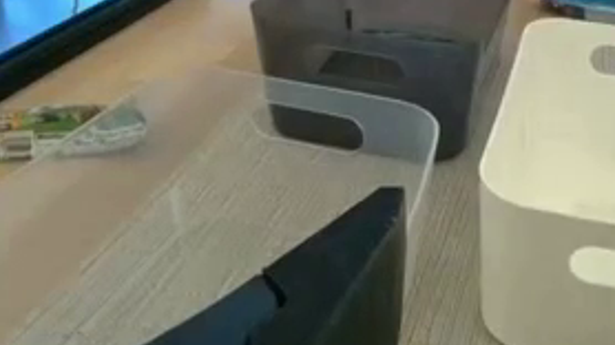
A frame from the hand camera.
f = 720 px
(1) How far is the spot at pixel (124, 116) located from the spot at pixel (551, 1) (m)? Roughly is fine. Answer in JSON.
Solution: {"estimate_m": 0.42}
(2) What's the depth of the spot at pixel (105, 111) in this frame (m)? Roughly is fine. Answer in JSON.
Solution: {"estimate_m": 0.43}
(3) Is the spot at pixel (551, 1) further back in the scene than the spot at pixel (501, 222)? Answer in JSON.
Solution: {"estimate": true}
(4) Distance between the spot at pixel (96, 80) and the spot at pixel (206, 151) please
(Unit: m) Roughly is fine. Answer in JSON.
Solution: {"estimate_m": 0.13}
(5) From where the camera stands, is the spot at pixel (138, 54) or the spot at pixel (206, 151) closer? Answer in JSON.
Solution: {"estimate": "spot at pixel (206, 151)"}
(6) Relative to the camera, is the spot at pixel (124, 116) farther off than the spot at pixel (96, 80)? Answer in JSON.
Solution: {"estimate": false}
